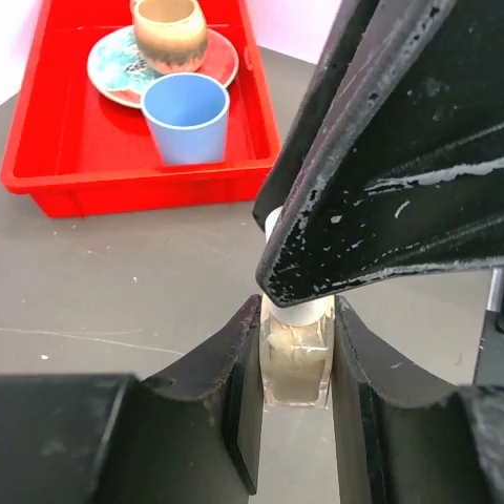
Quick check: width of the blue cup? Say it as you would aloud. eight centimetres
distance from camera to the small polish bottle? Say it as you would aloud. eleven centimetres
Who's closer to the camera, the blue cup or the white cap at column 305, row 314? the white cap
